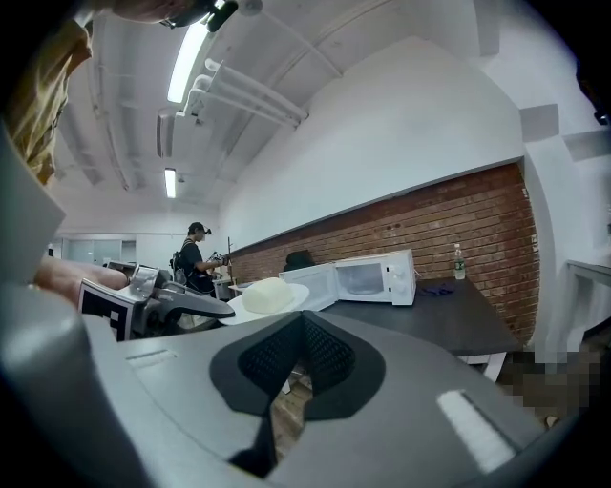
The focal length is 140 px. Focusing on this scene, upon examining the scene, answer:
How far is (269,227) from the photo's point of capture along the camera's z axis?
208.8cm

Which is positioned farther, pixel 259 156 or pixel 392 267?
pixel 259 156

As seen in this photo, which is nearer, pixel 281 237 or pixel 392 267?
pixel 392 267

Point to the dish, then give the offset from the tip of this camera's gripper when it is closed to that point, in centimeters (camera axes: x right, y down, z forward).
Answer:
[268,298], offset (-5.2, 3.8, 11.1)

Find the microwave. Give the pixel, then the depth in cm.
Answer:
(372, 277), 79.5 cm

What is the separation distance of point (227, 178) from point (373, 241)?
3.49m

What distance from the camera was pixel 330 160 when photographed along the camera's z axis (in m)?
1.30

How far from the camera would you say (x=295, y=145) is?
1670mm

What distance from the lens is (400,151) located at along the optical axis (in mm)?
860

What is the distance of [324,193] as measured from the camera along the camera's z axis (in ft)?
4.53

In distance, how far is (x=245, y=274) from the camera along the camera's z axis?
309.0 cm

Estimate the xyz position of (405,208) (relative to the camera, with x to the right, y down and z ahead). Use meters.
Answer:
(0.776, -0.264, 0.983)

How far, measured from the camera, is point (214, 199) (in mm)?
3987

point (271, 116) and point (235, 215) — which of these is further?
point (235, 215)

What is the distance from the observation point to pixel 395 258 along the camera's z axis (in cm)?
61.2

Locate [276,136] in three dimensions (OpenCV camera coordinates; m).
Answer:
(-0.470, -1.683, 1.980)

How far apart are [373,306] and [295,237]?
1.36 metres

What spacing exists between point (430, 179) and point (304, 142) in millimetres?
1426

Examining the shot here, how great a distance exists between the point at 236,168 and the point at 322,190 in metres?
2.45
